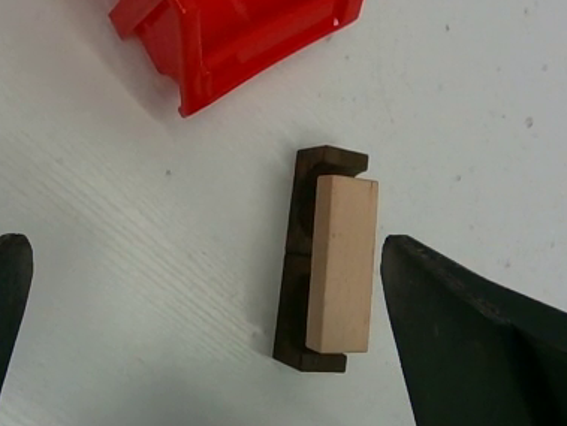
Of the two, the spot at pixel [466, 425] and the spot at pixel [355, 308], the one nearest the camera is the spot at pixel [466, 425].
Looking at the spot at pixel [489, 165] and the spot at pixel [355, 151], the camera sits closer to the spot at pixel [355, 151].
The spot at pixel [216, 111] has a depth from the camera of 31.3 centimeters.
Relative to the camera, the spot at pixel [234, 301] sits at a depth of 31.9 centimeters.
Measured from the camera, the spot at pixel [338, 284] is 30.7 centimeters away.
From the spot at pixel [466, 425] to the spot at pixel [489, 165] it is 34.3 centimeters.
In the real scene, the spot at pixel [355, 151] and the spot at pixel [216, 111] are separated by 8.1 centimeters, point to point.
In the real scene, the spot at pixel [234, 301] and the spot at pixel [338, 284] are separated by 5.8 centimeters, point to point.
